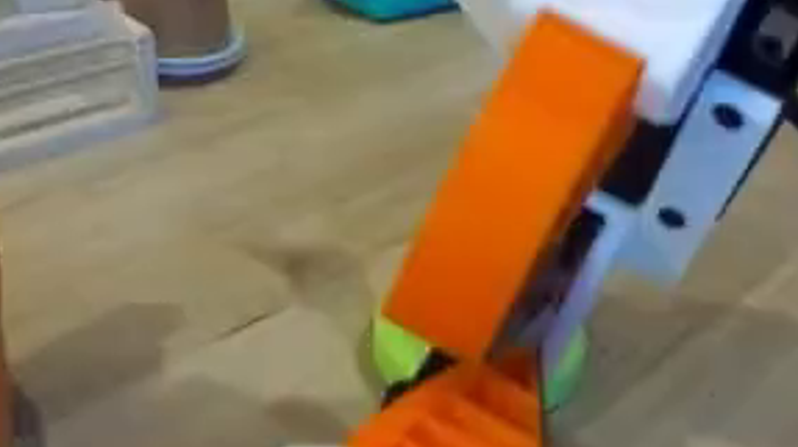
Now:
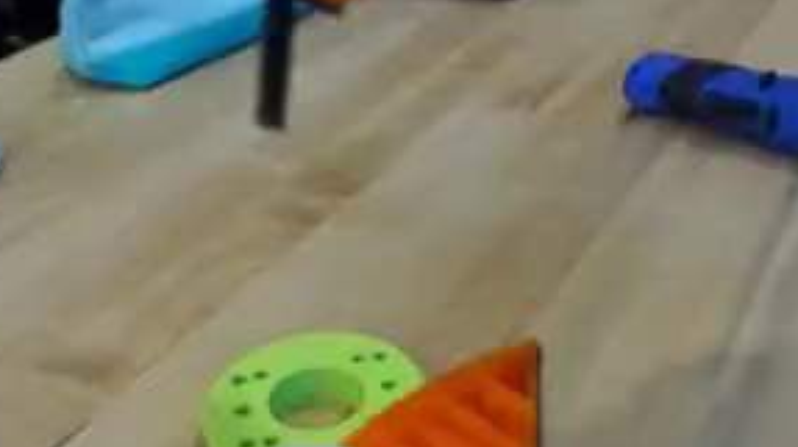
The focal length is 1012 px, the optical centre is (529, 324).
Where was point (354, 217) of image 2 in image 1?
hidden
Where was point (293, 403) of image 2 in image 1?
hidden
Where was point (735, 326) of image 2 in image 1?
out of view
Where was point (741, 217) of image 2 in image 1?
out of view
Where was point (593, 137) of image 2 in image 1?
out of view
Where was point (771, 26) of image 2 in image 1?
out of view
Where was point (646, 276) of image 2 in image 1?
out of view
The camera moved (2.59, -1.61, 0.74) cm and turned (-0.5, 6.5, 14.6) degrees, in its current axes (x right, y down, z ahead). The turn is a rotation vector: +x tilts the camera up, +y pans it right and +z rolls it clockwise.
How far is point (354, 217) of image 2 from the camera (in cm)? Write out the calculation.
In image 1: hidden, so can't triangulate
Estimated depth ≈ 54.4 cm
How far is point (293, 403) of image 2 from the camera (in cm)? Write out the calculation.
In image 1: hidden, so can't triangulate
Estimated depth ≈ 41.6 cm
